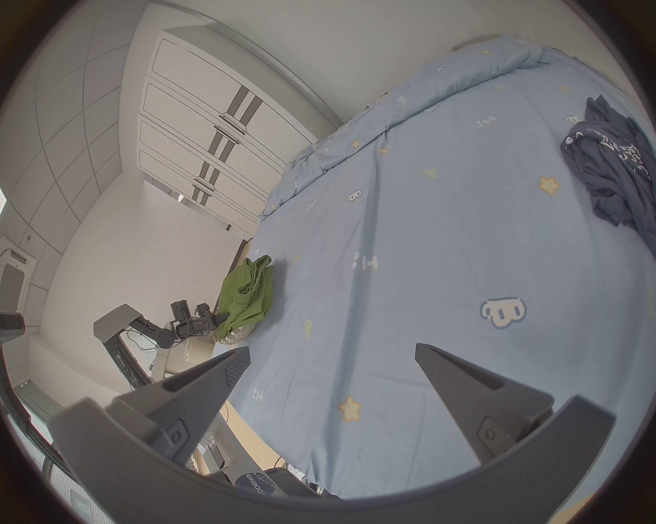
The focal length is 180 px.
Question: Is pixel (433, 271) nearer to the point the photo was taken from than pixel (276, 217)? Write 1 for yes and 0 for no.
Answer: 1

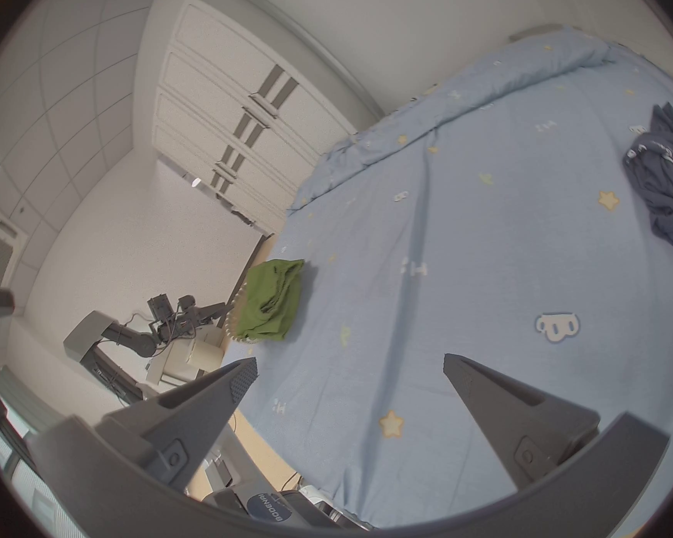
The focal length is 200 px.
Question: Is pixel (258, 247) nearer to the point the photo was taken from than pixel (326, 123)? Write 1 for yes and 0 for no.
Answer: 0

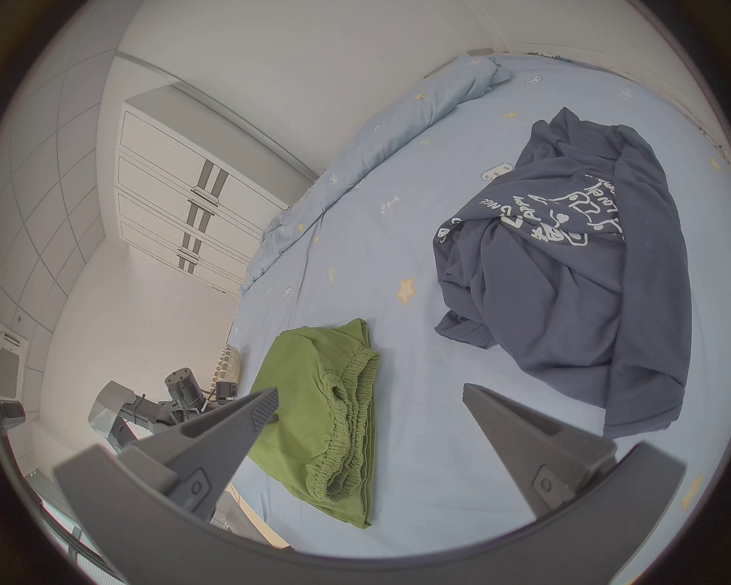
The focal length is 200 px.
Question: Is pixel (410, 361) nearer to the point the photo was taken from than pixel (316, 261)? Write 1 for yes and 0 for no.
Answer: 1

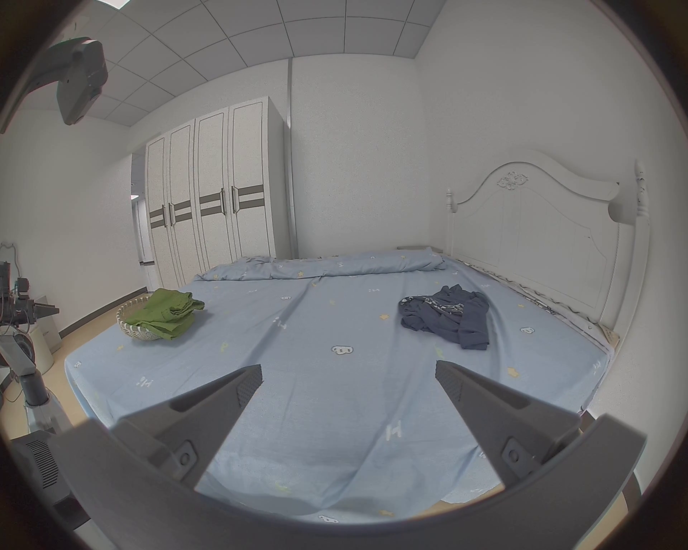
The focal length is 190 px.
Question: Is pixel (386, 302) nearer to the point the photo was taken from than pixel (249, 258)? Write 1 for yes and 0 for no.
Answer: 1

